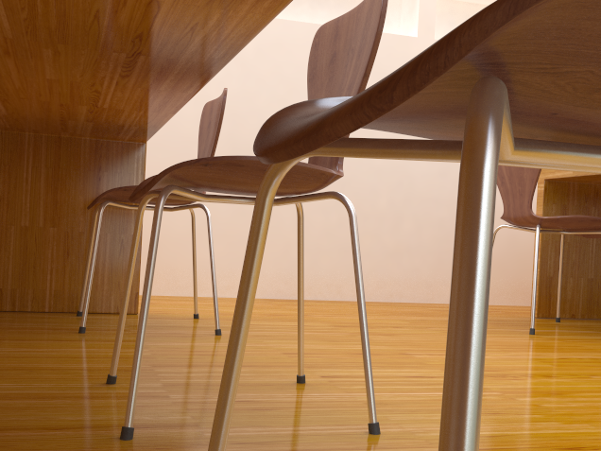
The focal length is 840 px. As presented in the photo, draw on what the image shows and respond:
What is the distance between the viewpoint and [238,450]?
1.11 m

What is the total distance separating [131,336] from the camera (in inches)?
86.5

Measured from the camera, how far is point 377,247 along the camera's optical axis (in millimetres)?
3764

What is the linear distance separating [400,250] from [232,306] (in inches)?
37.9

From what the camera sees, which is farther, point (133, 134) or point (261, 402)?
point (133, 134)

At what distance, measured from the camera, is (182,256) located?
3.53 meters

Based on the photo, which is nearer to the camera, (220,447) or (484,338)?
(484,338)

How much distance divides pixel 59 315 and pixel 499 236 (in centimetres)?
215

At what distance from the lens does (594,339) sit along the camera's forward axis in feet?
8.68

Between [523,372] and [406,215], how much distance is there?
6.36 feet

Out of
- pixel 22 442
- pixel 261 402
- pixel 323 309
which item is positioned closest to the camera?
pixel 22 442

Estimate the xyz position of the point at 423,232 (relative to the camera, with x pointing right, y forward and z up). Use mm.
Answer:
(566, 3823, -31)

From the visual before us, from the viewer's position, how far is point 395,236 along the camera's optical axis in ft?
12.4

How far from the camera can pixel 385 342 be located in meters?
2.31

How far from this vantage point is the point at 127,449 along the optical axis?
1087 mm

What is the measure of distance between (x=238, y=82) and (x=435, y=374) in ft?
6.86

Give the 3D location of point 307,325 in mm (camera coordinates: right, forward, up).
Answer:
(23, 2647, -317)

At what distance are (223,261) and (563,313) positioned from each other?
4.69 feet

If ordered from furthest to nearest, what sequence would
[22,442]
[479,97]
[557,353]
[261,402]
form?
[557,353] > [261,402] > [22,442] > [479,97]

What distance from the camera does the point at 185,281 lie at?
3.54 meters

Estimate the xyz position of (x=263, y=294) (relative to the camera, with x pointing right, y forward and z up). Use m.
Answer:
(-0.16, 3.63, -0.30)

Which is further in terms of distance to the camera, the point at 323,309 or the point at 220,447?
the point at 323,309

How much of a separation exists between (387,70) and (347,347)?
6.26ft
